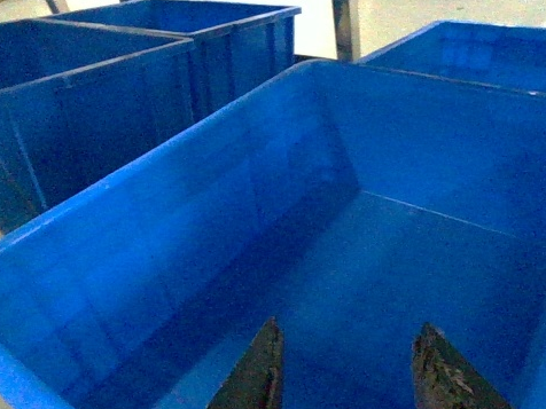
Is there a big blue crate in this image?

Yes

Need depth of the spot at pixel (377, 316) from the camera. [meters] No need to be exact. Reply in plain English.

Somewhere near 0.43 m.

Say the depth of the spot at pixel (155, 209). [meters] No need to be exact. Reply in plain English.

About 0.39 m.

